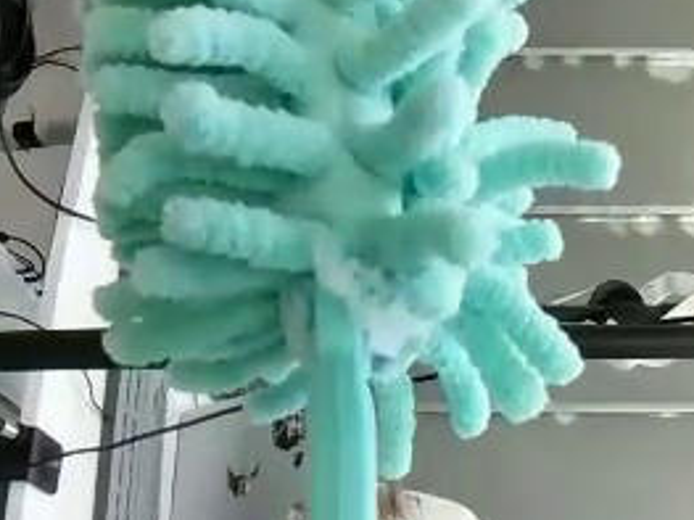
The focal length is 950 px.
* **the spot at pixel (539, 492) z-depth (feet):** 8
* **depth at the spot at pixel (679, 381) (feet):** 8
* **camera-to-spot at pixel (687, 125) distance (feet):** 10
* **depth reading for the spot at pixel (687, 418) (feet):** 8
